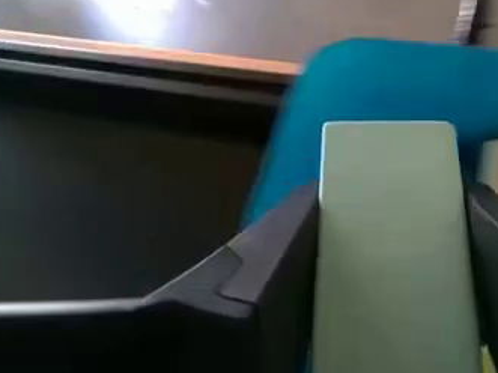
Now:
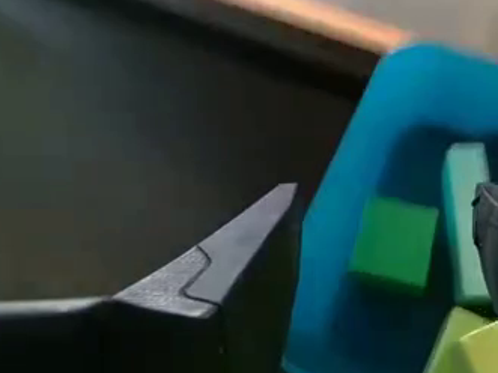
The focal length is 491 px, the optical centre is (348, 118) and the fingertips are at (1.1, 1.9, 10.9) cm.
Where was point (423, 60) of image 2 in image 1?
[354, 55]
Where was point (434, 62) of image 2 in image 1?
[366, 55]
